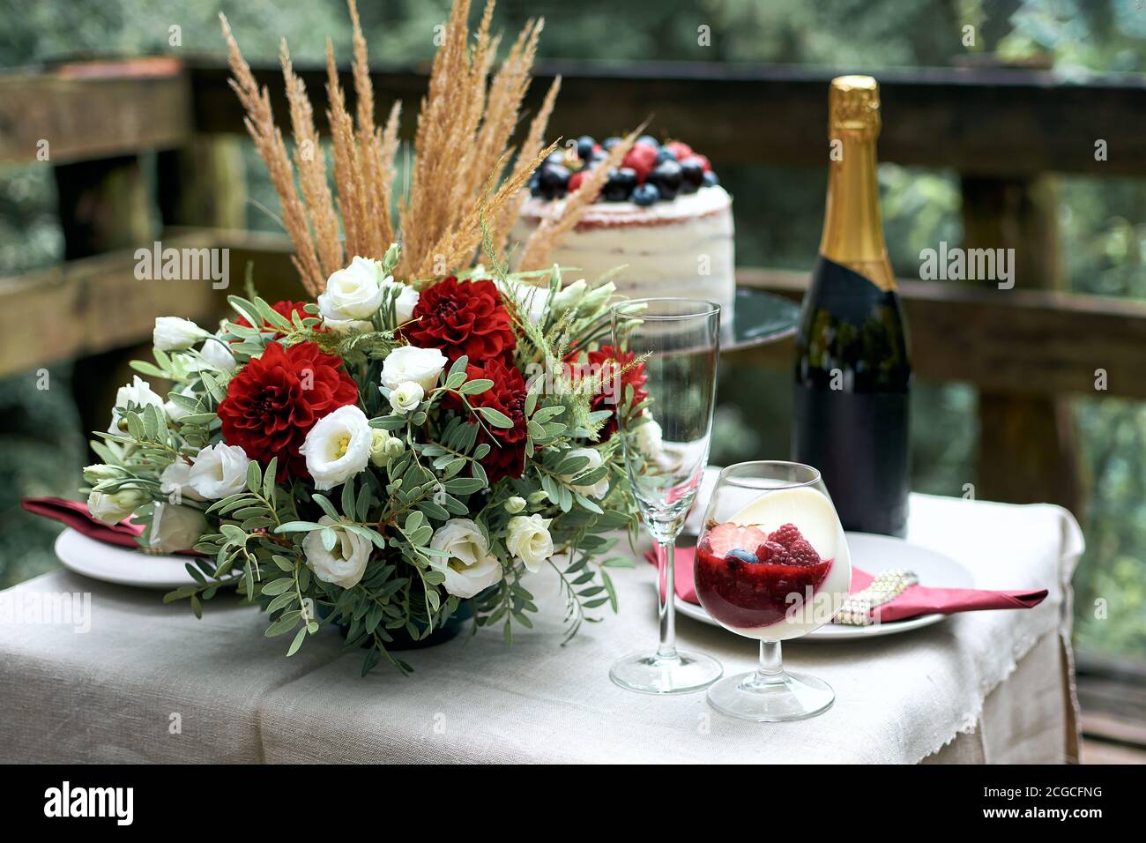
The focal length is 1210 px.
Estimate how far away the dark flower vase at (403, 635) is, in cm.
105.2
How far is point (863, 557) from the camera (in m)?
1.17
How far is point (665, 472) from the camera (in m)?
0.94
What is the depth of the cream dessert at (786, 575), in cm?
90.2
